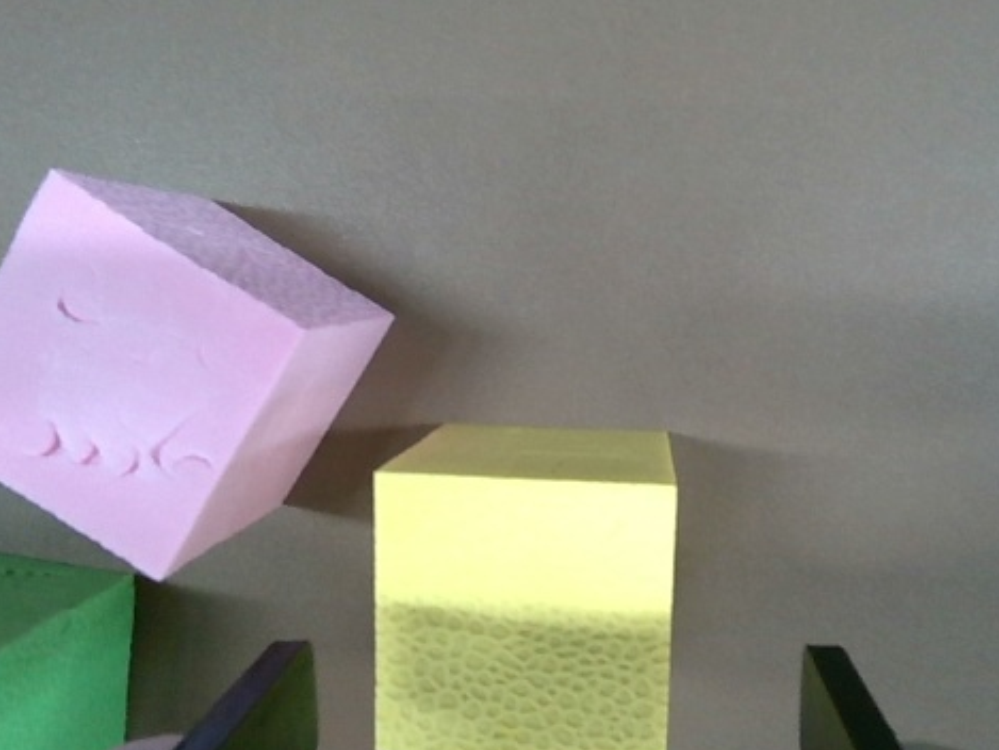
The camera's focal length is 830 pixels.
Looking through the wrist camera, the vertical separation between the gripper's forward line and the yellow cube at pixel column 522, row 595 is nineteen millimetres up.
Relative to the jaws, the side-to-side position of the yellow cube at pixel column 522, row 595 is seven millimetres left.
